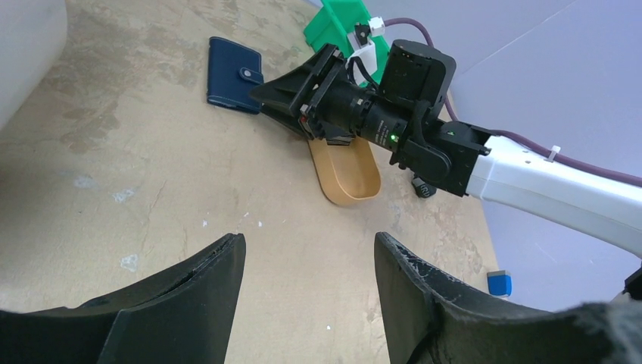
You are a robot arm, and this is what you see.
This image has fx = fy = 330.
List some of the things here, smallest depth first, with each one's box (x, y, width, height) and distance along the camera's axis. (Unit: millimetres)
1. dark blue wallet: [207, 36, 56, 79]; 457 mm
2. tan plastic tray: [309, 137, 72, 69]; 546 mm
3. blue cube: [487, 270, 25, 27]; 697 mm

